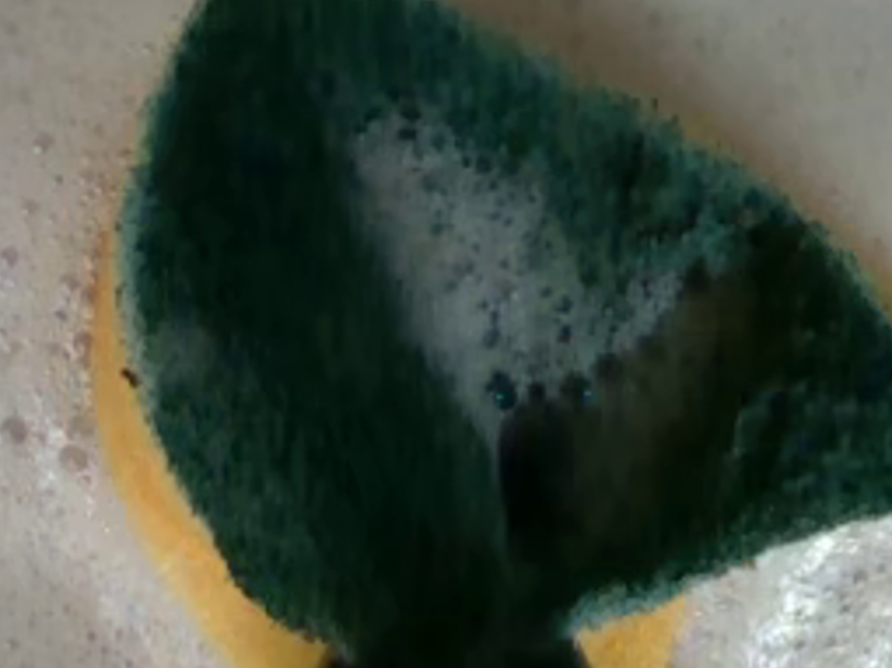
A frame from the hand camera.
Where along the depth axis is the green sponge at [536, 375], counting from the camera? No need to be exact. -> About 8 cm.
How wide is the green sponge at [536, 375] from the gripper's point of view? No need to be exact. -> I'd put it at 5 cm.
